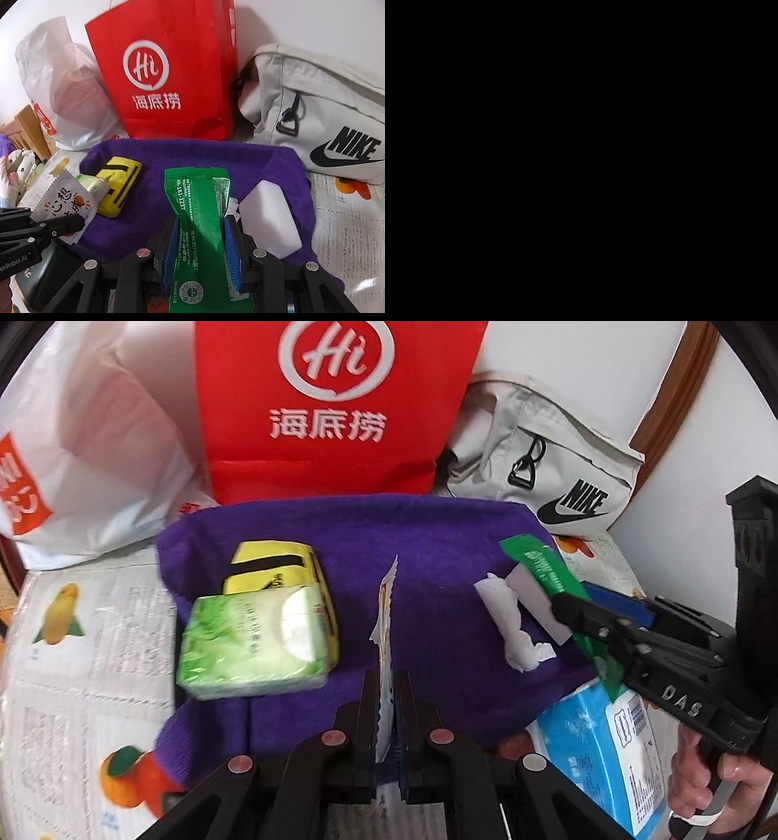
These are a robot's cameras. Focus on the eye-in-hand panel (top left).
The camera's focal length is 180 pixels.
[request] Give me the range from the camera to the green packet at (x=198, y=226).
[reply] 10.6 cm
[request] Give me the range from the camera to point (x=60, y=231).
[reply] 12.0 cm
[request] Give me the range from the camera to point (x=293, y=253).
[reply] 13.6 cm
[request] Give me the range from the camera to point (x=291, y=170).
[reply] 19.8 cm
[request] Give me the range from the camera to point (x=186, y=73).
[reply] 23.0 cm
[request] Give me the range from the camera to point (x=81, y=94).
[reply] 29.9 cm
